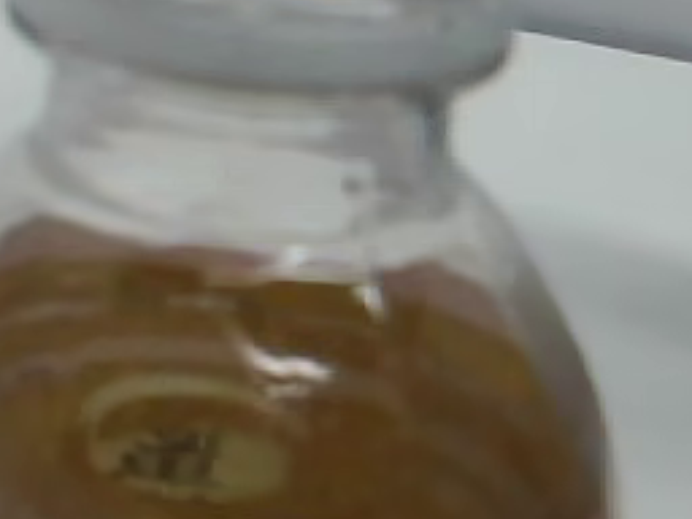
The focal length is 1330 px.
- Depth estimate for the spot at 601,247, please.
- 460 mm
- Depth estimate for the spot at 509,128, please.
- 538 mm
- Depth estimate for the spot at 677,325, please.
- 421 mm
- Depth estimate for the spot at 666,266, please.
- 455 mm
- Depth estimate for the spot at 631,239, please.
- 467 mm
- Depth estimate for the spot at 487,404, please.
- 369 mm
